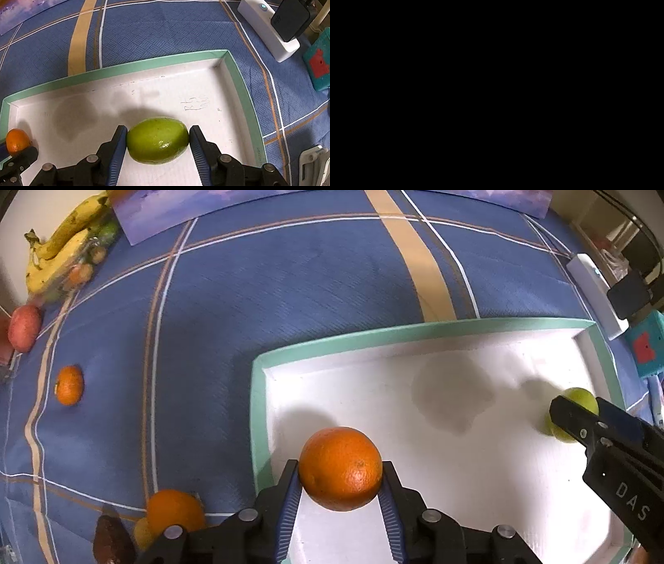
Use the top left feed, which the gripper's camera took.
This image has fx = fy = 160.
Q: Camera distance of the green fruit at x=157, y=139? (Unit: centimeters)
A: Somewhere near 10.1 centimeters.
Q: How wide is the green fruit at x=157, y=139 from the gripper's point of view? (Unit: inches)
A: About 1.8 inches.
